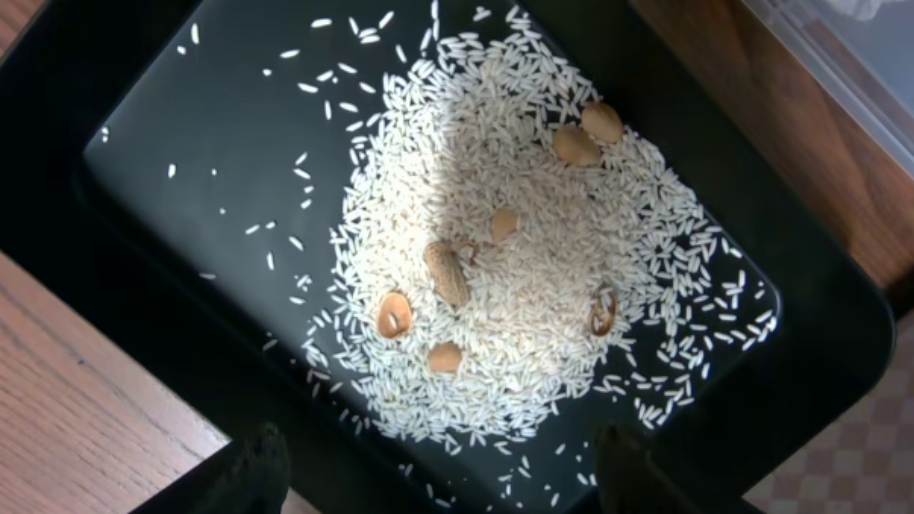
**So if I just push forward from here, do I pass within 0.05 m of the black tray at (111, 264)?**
No.

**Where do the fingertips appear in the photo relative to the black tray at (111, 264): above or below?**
Below.

